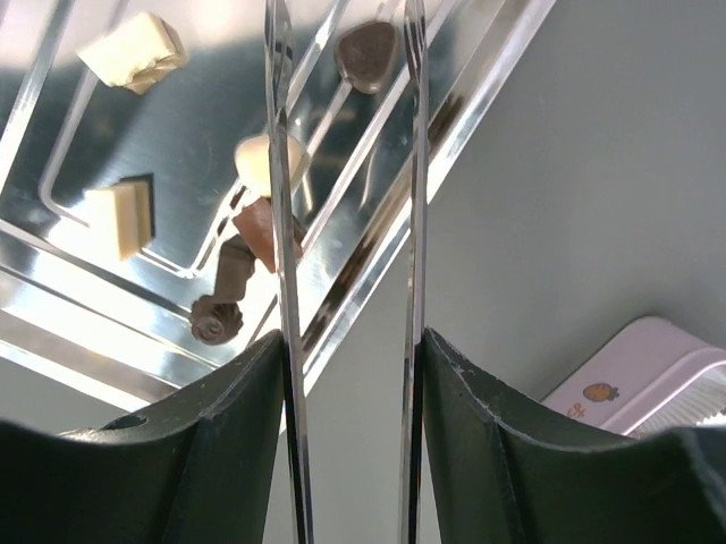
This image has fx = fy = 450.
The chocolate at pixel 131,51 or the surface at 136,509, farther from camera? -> the chocolate at pixel 131,51
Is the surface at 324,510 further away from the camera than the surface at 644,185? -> yes
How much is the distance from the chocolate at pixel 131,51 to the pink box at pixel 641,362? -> about 30.9 centimeters
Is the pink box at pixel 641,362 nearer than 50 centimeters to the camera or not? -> yes
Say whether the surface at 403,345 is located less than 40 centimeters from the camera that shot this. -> yes
